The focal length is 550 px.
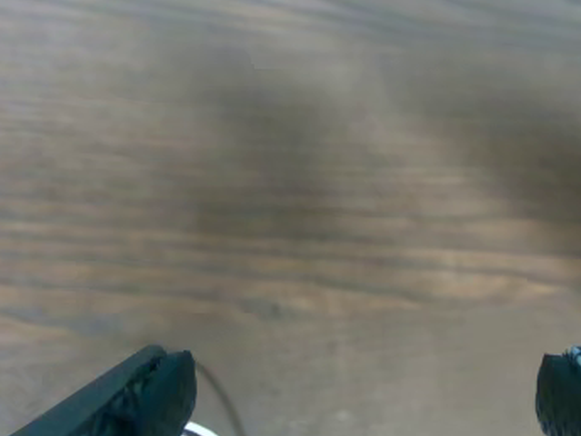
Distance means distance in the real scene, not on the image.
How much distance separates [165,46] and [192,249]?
13.4 cm

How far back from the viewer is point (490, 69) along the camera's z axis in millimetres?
388

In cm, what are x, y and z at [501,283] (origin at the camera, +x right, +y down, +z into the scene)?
(13.1, 4.1, 32.9)

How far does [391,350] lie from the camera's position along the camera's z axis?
11.96 inches

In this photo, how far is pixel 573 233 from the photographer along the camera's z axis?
1.148 feet

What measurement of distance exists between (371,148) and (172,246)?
0.135 m

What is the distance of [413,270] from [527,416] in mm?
105

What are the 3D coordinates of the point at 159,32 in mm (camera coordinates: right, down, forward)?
(-81, -116, 351)

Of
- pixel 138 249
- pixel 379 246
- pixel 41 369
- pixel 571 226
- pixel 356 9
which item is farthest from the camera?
pixel 356 9

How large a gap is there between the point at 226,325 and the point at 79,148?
12.7 cm

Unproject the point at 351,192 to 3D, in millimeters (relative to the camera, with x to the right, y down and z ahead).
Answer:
(38, -16, 334)

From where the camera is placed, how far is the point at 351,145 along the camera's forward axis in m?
0.345

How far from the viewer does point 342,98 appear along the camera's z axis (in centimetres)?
35.7

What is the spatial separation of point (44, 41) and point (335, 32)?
0.180 meters

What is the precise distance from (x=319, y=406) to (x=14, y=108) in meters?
0.230

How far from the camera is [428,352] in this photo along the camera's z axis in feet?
1.005

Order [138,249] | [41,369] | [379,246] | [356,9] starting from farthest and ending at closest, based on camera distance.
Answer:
[356,9] → [379,246] → [138,249] → [41,369]

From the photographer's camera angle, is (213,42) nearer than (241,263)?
No

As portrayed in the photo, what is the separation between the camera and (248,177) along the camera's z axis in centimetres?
32.7

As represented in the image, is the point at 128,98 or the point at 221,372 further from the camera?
the point at 128,98

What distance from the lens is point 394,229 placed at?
329 mm

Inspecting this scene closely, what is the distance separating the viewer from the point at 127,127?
32.6 cm

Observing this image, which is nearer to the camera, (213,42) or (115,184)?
(115,184)
